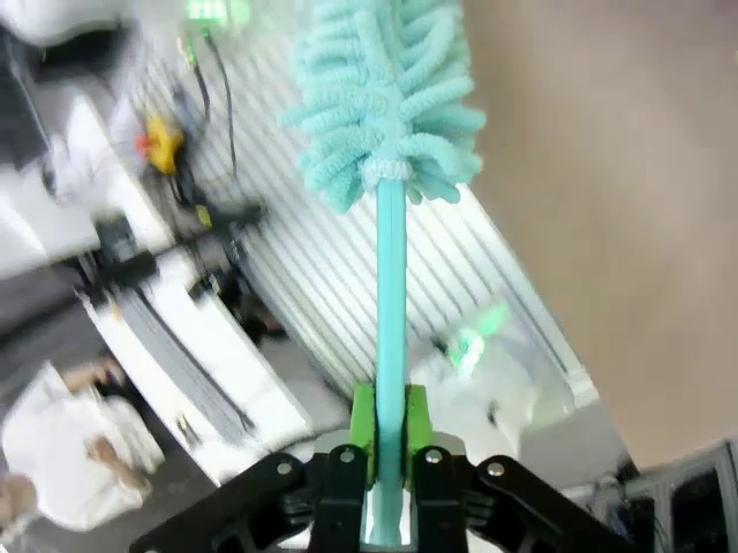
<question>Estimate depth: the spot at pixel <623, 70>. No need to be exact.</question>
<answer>28 cm</answer>
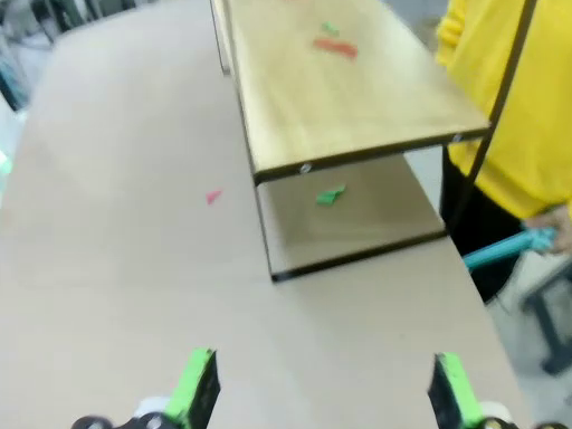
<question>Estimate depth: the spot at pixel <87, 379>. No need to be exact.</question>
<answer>39 cm</answer>
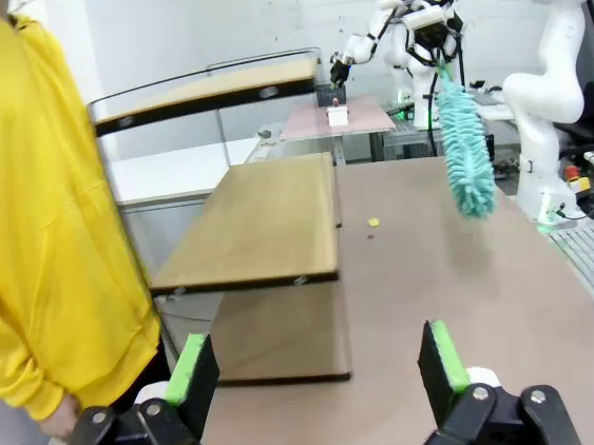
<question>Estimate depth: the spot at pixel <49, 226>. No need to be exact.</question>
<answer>48 cm</answer>
